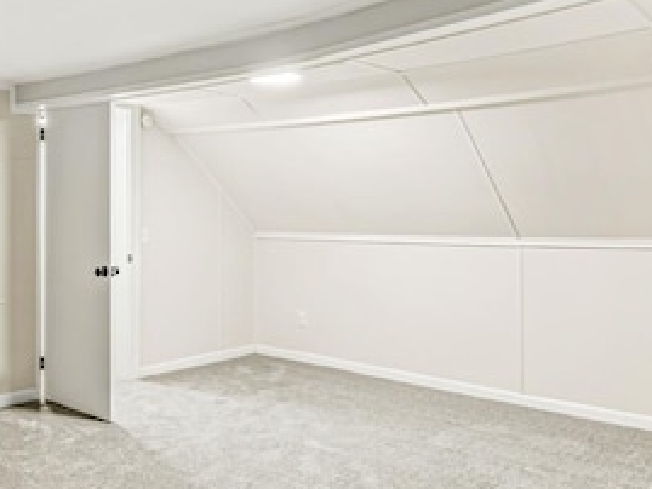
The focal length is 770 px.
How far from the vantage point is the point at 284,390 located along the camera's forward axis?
547 centimetres

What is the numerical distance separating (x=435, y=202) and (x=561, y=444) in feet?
5.64

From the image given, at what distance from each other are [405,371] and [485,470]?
1848 millimetres

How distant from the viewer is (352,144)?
5.21 m

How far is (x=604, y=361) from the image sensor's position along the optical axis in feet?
15.9

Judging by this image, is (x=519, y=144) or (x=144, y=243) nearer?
(x=519, y=144)

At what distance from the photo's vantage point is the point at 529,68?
391 centimetres

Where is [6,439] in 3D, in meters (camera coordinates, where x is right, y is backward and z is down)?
(-1.83, -4.24, 1.12)

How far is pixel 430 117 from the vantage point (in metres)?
4.71

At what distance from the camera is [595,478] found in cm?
388

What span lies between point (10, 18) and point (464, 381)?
3766 millimetres

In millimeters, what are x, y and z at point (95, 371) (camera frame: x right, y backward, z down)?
(-1453, -4709, 797)

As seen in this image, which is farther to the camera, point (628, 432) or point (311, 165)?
point (311, 165)

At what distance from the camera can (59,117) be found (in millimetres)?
4872

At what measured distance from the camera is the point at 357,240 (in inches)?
237

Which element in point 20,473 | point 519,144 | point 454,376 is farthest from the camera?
point 454,376

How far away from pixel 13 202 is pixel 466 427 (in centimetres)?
323

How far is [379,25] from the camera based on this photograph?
3.19m

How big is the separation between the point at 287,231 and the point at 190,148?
1.07 metres

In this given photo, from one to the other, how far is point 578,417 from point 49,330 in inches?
134

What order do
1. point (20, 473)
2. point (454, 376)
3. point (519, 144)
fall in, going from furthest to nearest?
1. point (454, 376)
2. point (519, 144)
3. point (20, 473)

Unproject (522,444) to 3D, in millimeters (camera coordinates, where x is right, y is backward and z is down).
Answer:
(1048, -4390, 1090)
